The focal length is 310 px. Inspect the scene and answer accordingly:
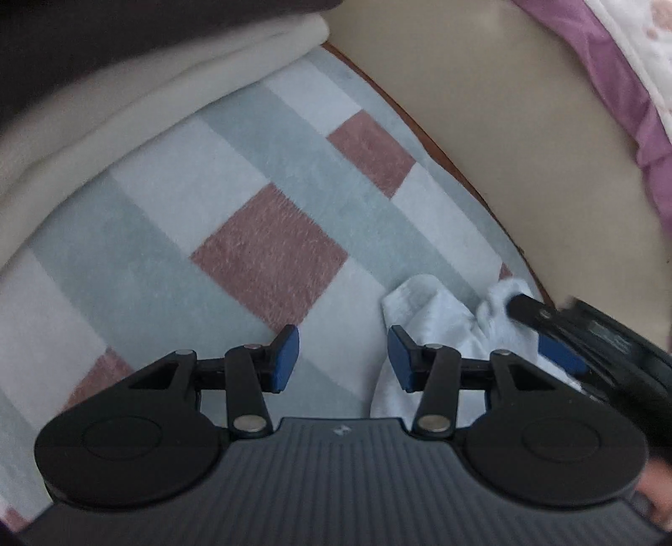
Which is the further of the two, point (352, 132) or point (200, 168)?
point (352, 132)

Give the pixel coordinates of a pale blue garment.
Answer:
(437, 328)

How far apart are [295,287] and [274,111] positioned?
10.9cm

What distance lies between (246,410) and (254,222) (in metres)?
0.101

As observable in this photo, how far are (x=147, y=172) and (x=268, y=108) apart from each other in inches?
3.28

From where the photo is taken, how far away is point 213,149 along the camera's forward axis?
0.476 feet

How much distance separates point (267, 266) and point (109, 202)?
8.5 centimetres

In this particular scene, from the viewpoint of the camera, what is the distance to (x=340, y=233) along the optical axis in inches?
6.81

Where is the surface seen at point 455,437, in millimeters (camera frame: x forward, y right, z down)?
(61, 26, 36)

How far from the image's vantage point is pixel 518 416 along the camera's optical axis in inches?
2.37

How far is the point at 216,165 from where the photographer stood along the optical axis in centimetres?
14.4

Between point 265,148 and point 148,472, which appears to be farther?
point 265,148

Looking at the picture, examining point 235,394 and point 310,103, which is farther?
point 310,103

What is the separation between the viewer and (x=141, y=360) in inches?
4.19

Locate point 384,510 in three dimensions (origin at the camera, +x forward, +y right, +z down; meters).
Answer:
(0.041, 0.007, 0.038)

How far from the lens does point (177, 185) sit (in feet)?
0.431

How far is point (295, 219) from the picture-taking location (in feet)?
0.526

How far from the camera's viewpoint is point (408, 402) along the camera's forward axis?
155 mm
